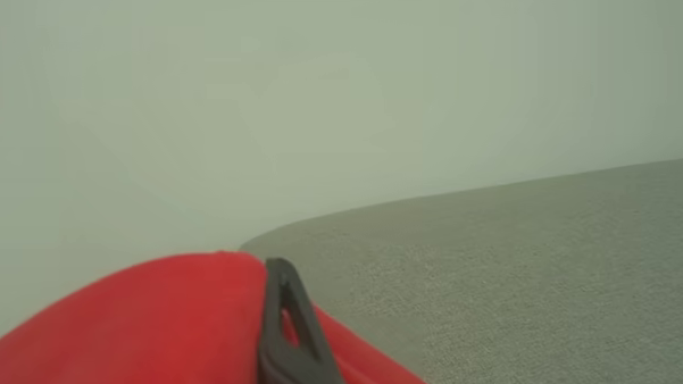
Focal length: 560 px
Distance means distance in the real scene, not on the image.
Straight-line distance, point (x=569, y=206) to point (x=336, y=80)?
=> 26.0 centimetres
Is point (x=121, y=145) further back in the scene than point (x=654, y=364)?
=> Yep
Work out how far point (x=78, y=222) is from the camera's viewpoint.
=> 58.9 centimetres
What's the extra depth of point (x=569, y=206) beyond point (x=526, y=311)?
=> 15.1 centimetres
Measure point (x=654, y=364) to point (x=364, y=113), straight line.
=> 38.6 centimetres
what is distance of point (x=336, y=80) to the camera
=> 60.8 centimetres
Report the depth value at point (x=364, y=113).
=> 62.9 centimetres
